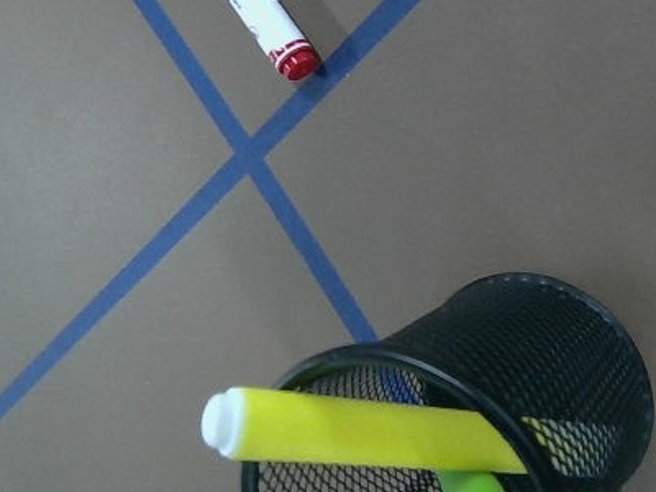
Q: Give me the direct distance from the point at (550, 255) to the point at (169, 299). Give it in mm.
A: 178 millimetres.
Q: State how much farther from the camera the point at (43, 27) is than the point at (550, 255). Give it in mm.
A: 119 millimetres.
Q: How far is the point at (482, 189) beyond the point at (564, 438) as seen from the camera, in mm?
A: 72 millimetres.
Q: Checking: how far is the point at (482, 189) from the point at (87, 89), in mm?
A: 199 millimetres.
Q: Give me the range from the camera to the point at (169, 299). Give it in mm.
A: 350 millimetres.
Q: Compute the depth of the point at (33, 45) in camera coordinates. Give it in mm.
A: 371 millimetres.
